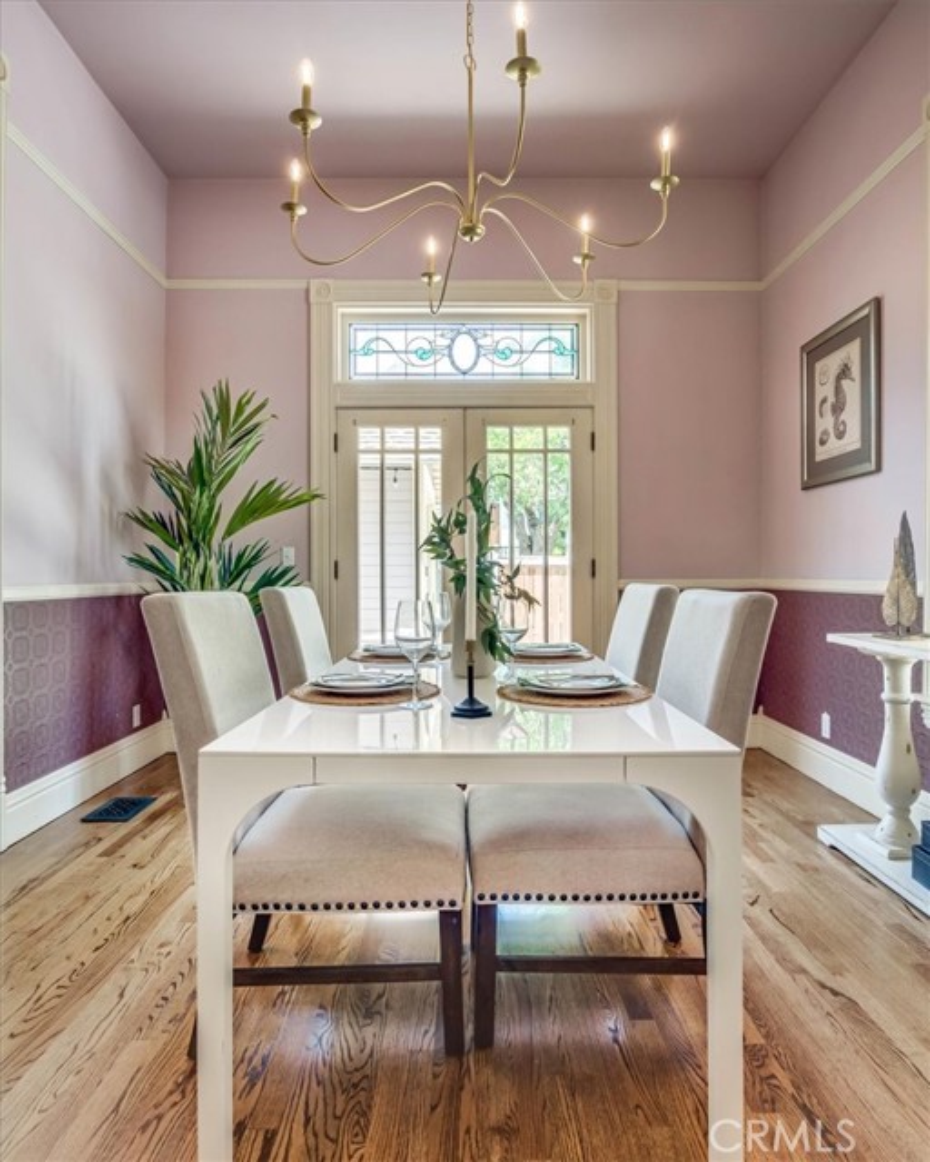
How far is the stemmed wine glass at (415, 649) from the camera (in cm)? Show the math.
Endpoints: (413, 599), (413, 709)
Physical size ~ 21.1 cm
Apparent size = 709 - 599 = 110 px
Focal length ~ 760 px
Distance = focal length * physical size / apparent size = 760 * 21.1 / 110 = 145.8 cm
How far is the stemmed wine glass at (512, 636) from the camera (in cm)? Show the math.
Endpoints: (514, 600), (510, 681)
Physical size ~ 20.3 cm
Apparent size = sqrt((514 - 510)**2 + (681 - 600)**2) = 81 px
Distance = focal length * physical size / apparent size = 760 * 20.3 / 81 = 190.5 cm
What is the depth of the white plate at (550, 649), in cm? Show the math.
Endpoints: (512, 650), (587, 650)
Physical size ~ 24.0 cm
Apparent size = 587 - 512 = 75 px
Distance = focal length * physical size / apparent size = 760 * 24.0 / 75 = 243.2 cm
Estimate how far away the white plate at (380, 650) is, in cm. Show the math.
Endpoints: (362, 650), (401, 650)
Physical size ~ 13.0 cm
Apparent size = 401 - 362 = 39 px
Distance = focal length * physical size / apparent size = 760 * 13.0 / 39 = 253.3 cm
